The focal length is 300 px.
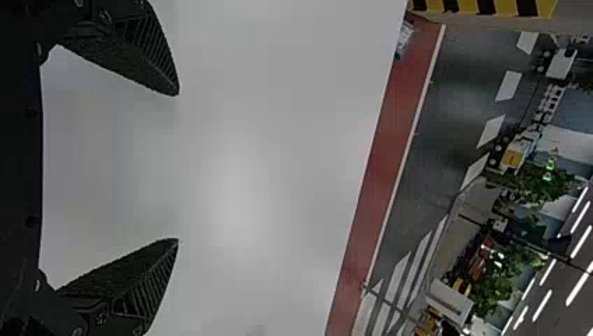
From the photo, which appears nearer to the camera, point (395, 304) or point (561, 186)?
point (395, 304)

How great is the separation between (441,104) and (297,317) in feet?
10.88

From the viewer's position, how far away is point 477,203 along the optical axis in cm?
775.7

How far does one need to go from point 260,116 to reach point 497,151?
29.657ft

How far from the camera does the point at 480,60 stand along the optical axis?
381.3 cm

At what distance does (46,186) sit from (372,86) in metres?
0.39

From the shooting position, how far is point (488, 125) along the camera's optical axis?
5.84 metres

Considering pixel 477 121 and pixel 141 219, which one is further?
pixel 477 121

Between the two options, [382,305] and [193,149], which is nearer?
[193,149]

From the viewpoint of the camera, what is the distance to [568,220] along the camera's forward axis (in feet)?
27.68

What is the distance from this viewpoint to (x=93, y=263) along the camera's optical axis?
23.2 centimetres

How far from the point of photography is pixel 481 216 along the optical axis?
8.67 meters

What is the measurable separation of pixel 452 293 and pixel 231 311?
7752mm

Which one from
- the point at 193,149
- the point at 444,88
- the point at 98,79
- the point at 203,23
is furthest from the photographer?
the point at 444,88

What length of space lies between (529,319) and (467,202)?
203.51 inches

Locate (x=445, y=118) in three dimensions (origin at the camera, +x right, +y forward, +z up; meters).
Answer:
(1.774, 3.596, 0.578)

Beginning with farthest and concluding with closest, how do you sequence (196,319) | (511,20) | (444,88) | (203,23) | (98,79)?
(444,88) > (511,20) > (196,319) > (203,23) > (98,79)

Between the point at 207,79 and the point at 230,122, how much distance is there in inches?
1.81

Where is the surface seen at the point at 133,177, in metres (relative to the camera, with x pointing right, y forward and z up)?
(-0.124, 0.229, -0.008)

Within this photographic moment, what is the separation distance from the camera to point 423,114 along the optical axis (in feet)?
9.76

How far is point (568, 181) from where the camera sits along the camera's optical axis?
7503 millimetres

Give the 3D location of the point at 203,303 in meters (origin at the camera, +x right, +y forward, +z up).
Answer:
(-0.106, 0.343, -0.155)

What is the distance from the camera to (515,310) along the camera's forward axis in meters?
9.19
